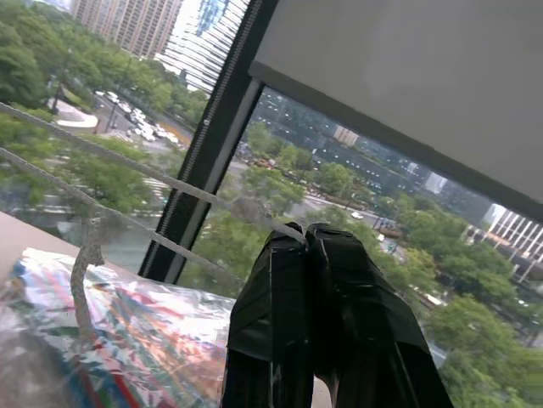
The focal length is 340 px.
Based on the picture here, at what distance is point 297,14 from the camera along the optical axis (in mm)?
567

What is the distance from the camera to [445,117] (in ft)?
1.879

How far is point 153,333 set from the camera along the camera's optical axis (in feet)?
1.149

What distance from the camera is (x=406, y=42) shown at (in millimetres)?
559

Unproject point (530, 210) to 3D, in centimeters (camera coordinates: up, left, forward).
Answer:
(-1.4, -46.2, 58.2)

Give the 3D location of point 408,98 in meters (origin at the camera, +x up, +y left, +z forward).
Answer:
(0.179, -0.244, 0.576)

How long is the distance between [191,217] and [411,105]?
44.6 cm

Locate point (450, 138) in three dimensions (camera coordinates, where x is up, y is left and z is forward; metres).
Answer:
(0.111, -0.317, 0.577)

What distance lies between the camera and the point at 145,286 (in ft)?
1.360

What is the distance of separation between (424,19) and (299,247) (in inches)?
24.21

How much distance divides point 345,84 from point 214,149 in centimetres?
25.6

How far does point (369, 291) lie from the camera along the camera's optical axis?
0.065 metres

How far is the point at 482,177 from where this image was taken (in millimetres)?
581

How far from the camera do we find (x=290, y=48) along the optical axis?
1.899ft

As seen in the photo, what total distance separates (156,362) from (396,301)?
316 mm

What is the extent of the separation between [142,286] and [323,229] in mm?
377

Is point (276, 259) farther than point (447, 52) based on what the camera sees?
No

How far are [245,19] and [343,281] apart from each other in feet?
1.919

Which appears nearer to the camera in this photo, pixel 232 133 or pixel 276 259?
pixel 276 259

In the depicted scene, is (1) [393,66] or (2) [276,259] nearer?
(2) [276,259]

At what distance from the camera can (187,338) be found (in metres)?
0.364
